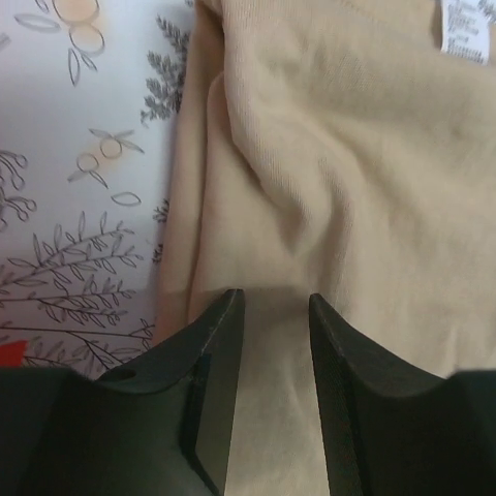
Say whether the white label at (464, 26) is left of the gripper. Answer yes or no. no
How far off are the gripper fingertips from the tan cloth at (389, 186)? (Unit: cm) roughly 7.3 cm
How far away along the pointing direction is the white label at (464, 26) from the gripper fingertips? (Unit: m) roughly 0.119 m
